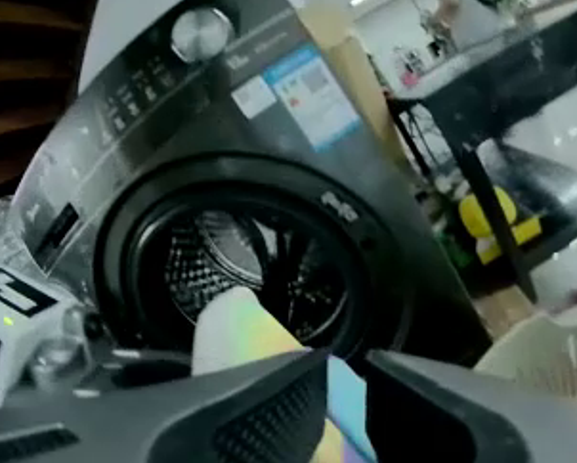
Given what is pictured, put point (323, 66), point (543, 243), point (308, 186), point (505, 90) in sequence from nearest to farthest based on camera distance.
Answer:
1. point (323, 66)
2. point (308, 186)
3. point (505, 90)
4. point (543, 243)

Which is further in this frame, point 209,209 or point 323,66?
point 209,209

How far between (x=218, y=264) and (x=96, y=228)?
0.537m

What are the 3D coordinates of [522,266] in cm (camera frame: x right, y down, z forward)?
(57.6, 10.0, 57.3)

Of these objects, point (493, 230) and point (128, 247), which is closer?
point (128, 247)

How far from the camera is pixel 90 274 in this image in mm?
418

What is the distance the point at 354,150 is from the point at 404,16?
17.352 feet

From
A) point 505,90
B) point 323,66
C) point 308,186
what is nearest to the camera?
point 323,66

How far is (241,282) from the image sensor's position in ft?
3.053

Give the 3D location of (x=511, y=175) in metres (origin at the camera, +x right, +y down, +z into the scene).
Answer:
(0.823, -0.203, 0.862)

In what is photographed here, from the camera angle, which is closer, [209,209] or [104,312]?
[209,209]

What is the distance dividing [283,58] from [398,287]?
1.103 ft

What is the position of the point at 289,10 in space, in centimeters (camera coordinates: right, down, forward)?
(-0.8, -24.4, 27.2)

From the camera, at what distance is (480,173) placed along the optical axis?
1.613ft

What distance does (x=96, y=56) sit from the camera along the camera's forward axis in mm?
1444

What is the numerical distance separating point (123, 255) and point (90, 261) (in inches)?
2.21

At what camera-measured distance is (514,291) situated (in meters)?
0.593

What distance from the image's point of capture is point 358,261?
38.4cm

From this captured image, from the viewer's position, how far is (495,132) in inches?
17.10

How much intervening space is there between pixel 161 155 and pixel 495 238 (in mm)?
693

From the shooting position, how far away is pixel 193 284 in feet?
2.507

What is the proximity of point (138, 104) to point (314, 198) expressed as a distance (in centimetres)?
24.1

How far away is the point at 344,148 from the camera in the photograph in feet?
1.035
